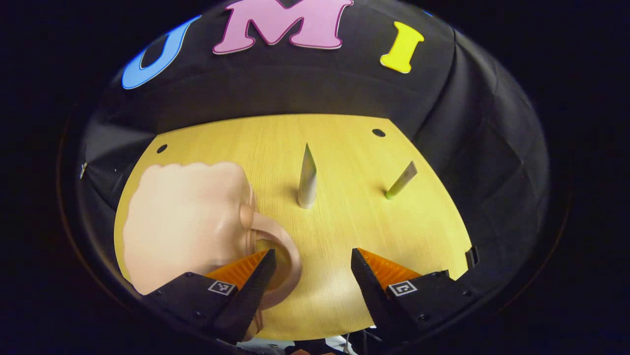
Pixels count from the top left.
[request] What depth would a depth sensor at the camera report for the spot at pixel <342, 139>?
[reply] 501 millimeters
[request] Relative to the camera, is the spot at pixel <304, 101> farther off than the spot at pixel <326, 165>?
[reply] Yes
[request] I'd like the distance from the camera to the spot at pixel <228, 145>.
[reply] 436 millimeters
[request] Which is farther out, the spot at pixel <384, 251> or the spot at pixel <395, 142>?
[reply] The spot at pixel <395, 142>
[request] In this picture, how far from the camera is the spot at pixel <383, 151>?
[reply] 490 millimeters
